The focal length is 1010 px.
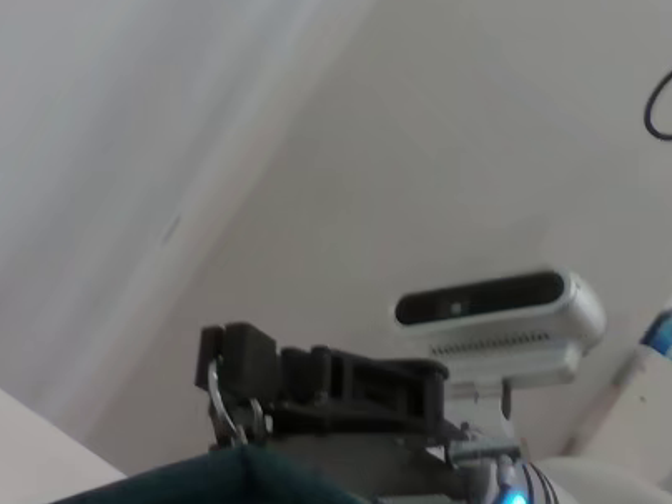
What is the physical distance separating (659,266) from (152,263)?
83.0 centimetres

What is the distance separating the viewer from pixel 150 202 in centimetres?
112.6

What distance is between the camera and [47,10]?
65.0 cm

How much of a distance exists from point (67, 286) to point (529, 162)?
857mm

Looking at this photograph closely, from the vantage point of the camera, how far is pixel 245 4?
3.312 ft

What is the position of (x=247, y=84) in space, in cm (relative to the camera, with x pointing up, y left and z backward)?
(20.0, 10.6, -120.0)

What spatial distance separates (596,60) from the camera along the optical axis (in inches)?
64.08

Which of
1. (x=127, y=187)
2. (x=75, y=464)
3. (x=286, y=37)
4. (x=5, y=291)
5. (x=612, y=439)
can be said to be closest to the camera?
(x=75, y=464)

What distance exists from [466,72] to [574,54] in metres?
0.17

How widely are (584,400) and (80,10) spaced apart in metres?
1.20

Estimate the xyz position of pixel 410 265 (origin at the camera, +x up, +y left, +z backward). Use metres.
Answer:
(-0.022, -0.120, -1.651)

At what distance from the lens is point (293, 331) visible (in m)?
1.65

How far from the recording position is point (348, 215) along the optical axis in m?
1.64

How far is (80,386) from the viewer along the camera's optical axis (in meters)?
1.36

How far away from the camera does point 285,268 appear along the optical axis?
1.65 m

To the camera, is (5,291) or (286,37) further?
(286,37)

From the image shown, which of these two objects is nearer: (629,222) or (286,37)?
(286,37)

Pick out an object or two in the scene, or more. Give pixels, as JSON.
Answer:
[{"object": "ring", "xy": [213, 388]}]
